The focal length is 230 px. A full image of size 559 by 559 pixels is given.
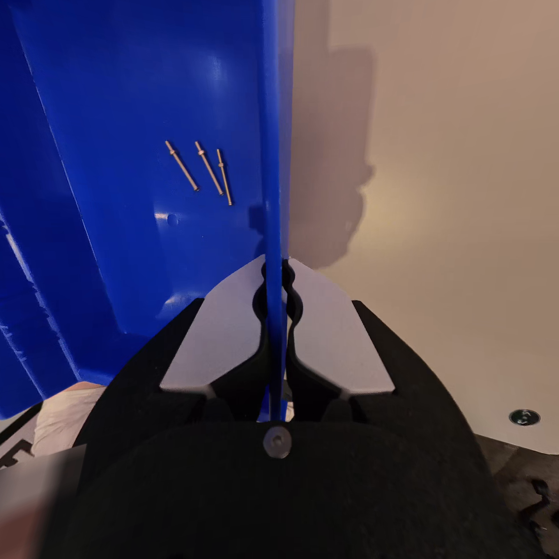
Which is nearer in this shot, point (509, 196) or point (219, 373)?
point (219, 373)

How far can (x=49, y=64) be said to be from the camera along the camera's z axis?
157mm

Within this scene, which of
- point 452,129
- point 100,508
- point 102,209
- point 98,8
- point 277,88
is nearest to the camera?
point 100,508

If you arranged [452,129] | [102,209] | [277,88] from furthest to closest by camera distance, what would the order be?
1. [452,129]
2. [102,209]
3. [277,88]

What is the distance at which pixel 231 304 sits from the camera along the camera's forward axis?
0.09 meters

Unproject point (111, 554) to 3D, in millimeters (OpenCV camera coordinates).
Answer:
(-26, 42, 36)

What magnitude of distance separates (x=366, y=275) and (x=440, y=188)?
12.8cm

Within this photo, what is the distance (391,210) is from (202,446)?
0.984 feet

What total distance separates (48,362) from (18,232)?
10.3cm

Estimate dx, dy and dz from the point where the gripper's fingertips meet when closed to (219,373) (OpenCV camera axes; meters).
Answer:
(-0.016, 0.037, -0.077)

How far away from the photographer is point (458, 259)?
0.28m

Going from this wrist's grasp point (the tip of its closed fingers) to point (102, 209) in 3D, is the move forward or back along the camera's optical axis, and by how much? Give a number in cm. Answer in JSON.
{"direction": "forward", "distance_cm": 5.0}

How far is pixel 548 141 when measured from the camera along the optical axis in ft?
0.71

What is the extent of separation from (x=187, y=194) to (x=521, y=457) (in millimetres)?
1962

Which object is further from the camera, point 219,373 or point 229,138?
point 229,138

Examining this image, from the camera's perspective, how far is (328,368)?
0.07 metres

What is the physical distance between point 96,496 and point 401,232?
0.32m

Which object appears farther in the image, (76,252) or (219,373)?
(76,252)

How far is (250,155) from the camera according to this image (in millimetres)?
151

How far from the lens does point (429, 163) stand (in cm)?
25.0

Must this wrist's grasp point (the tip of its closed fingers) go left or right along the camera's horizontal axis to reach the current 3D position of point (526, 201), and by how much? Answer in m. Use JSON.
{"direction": "right", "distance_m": 0.253}

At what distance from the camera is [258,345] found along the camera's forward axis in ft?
0.24

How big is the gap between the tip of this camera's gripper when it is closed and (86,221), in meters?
0.18

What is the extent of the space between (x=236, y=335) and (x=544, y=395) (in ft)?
1.57

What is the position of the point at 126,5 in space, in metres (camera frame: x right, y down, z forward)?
(-0.089, -0.159, 0.137)

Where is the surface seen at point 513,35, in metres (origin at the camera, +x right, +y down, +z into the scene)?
(0.196, -0.205, 0.196)

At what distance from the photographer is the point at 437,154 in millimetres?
245
